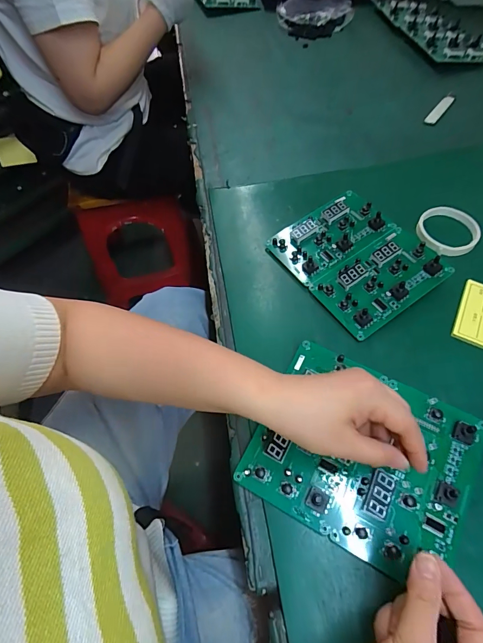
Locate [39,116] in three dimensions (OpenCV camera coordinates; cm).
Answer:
(-62.5, -64.0, 112.0)

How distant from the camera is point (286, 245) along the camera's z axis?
0.520 meters

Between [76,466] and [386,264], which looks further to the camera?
[386,264]

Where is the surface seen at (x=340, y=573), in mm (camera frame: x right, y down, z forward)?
(88, 224, 327)

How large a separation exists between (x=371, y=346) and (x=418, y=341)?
2.39 inches

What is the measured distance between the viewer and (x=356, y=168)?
0.635 m

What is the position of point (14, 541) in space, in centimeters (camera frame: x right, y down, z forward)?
(-10.9, 10.6, 18.4)

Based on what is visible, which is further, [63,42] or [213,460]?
[213,460]

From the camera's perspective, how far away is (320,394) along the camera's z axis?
266 millimetres

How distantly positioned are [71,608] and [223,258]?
0.414m

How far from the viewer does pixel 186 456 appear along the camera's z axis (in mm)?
1036

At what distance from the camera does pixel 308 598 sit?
319 mm

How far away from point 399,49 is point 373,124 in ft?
1.361

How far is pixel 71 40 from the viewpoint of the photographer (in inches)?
24.59

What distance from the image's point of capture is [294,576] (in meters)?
0.328

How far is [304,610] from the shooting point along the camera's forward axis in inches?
12.38

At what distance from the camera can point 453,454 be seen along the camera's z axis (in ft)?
1.153

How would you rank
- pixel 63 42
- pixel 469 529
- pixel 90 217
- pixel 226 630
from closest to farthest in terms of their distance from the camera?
1. pixel 469 529
2. pixel 226 630
3. pixel 63 42
4. pixel 90 217

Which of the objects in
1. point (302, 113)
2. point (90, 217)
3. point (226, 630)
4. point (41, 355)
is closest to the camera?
point (41, 355)

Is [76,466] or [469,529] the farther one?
[469,529]

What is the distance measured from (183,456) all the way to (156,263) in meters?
0.705

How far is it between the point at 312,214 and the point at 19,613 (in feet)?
1.696

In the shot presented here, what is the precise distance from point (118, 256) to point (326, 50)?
0.946 m
